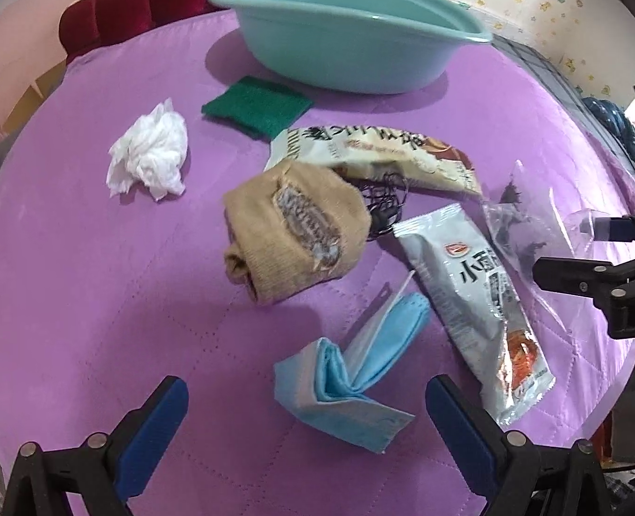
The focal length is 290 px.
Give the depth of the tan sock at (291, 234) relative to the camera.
128 mm.
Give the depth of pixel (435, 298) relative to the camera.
153 mm.
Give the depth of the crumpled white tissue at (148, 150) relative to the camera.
141 mm.
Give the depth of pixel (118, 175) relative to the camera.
145 mm.
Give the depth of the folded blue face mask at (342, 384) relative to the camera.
100 mm.
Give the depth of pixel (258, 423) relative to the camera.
124 mm.
